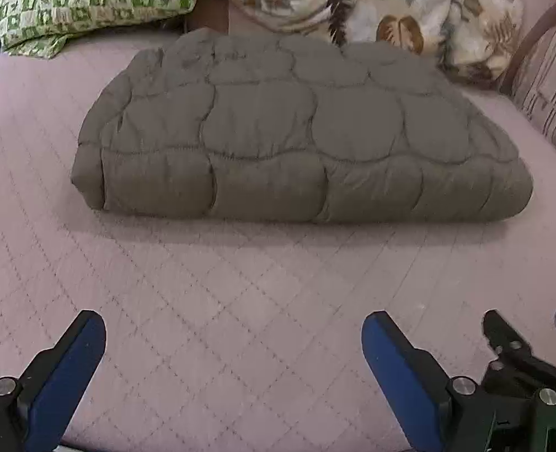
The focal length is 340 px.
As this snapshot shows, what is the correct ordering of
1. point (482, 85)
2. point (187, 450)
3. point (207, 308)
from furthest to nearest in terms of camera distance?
point (482, 85), point (207, 308), point (187, 450)

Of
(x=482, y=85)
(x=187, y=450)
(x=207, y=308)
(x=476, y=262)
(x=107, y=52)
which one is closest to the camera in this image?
(x=187, y=450)

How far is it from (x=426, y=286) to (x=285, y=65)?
282mm

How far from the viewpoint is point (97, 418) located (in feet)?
0.648

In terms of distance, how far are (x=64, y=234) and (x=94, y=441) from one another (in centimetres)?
20.2

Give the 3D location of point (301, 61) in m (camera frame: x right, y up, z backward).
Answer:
(0.032, 0.196, -0.374)

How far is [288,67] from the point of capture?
358mm

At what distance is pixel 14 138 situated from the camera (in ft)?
1.250

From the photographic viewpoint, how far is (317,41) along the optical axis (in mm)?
435

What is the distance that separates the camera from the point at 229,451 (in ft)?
0.671

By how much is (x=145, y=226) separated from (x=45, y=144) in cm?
22.9

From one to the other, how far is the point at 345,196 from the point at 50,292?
281 mm

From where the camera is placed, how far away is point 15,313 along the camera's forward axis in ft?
0.747

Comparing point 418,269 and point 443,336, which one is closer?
point 443,336

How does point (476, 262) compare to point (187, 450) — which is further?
point (476, 262)

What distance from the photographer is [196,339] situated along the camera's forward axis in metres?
0.252

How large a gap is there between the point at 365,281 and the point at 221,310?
0.136 m

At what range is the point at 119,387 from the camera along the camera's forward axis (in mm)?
216

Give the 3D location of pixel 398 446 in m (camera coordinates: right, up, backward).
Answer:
(0.101, -0.173, -0.216)

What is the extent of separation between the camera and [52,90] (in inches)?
18.60

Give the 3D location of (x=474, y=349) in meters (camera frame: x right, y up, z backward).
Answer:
(0.193, -0.118, -0.274)

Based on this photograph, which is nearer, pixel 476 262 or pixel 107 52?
pixel 476 262

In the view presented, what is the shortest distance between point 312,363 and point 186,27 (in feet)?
2.463
